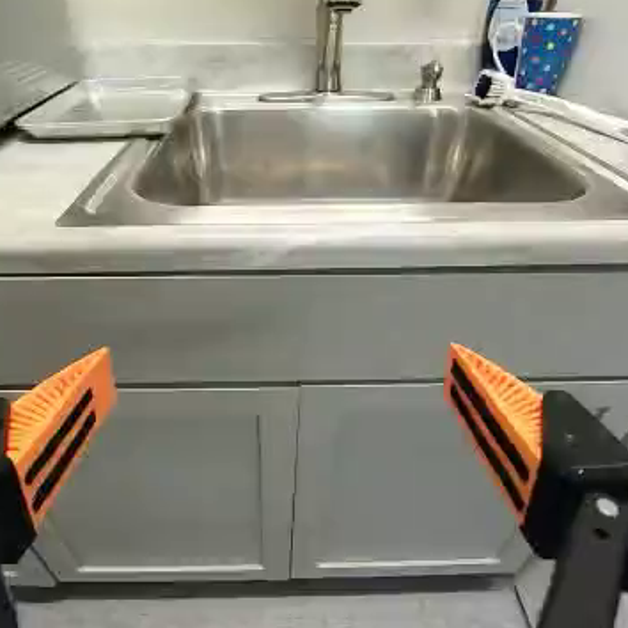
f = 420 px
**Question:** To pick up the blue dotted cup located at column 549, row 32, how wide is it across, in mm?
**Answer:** 81 mm

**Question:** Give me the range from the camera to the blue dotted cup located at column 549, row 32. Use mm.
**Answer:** 690 mm

